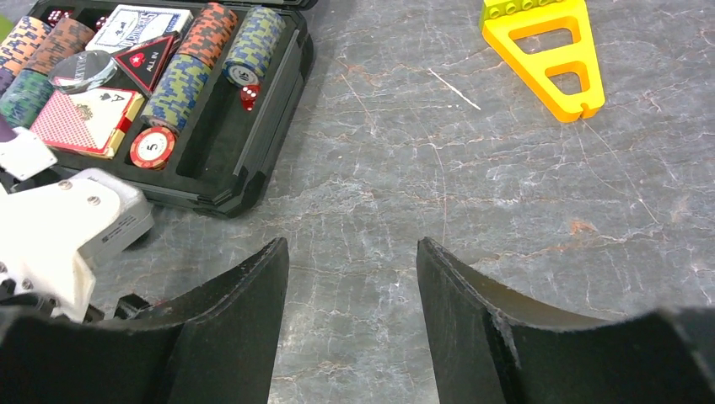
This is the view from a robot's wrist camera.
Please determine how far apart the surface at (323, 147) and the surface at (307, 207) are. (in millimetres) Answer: about 62 mm
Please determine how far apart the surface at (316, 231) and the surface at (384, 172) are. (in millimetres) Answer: about 81 mm
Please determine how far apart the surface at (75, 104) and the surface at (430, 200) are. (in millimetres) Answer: about 331 mm
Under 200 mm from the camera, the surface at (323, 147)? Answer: no
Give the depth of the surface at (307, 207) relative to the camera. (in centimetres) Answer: about 32.9 cm
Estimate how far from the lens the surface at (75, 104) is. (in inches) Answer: about 12.9 in
